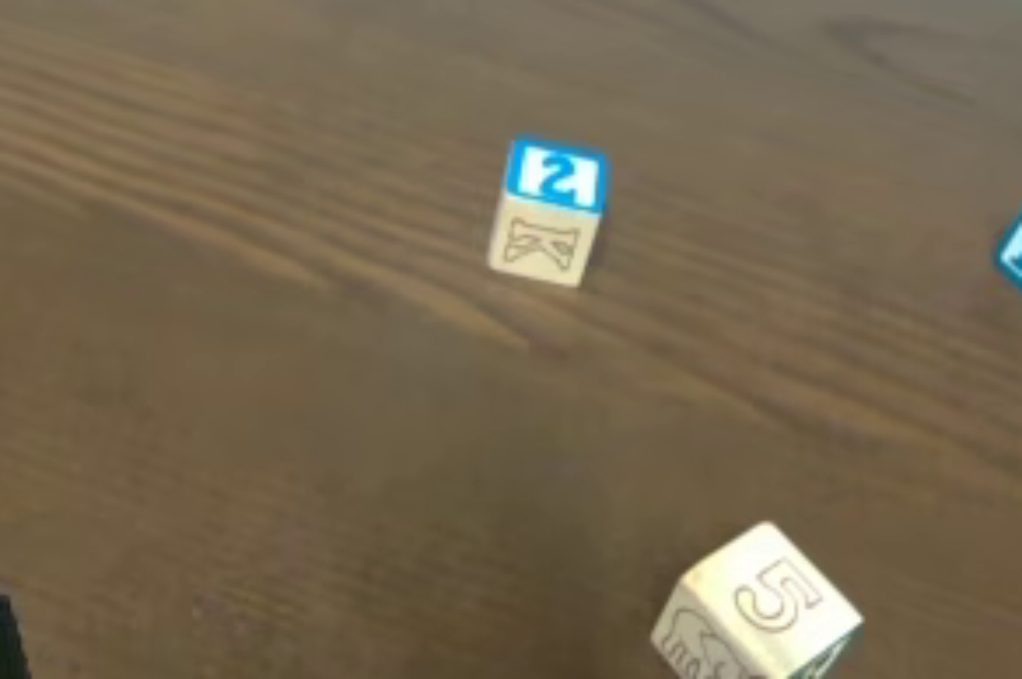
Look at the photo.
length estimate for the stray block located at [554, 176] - 4.0 cm
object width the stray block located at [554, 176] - 2.8 cm
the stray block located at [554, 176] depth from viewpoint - 33.6 cm
